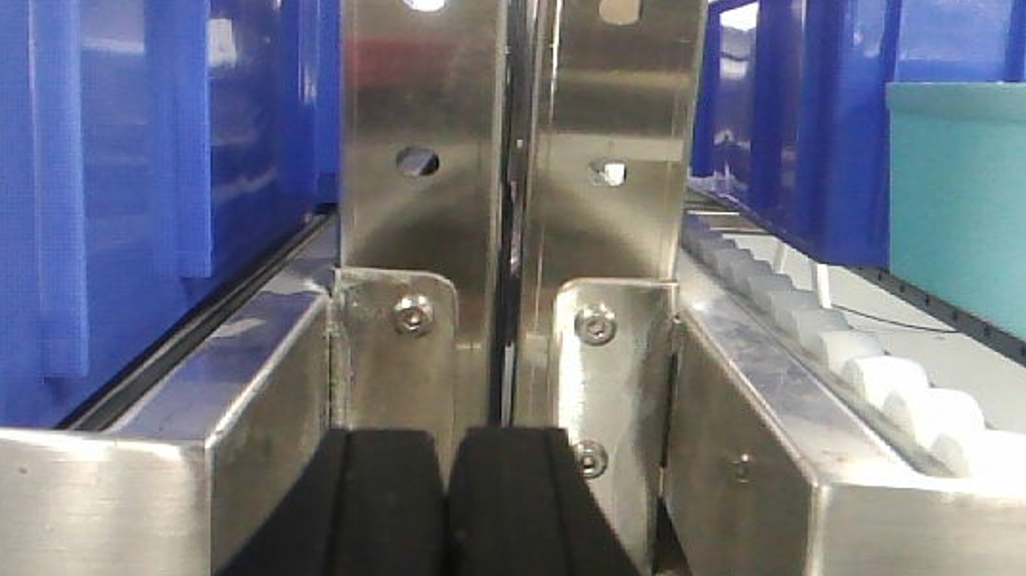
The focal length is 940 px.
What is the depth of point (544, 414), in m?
0.296
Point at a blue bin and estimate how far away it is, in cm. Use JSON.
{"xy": [818, 31], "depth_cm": 54.1}
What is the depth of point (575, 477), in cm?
9.2
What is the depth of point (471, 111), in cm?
26.3
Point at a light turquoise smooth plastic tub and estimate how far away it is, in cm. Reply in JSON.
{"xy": [975, 146], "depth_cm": 44.3}
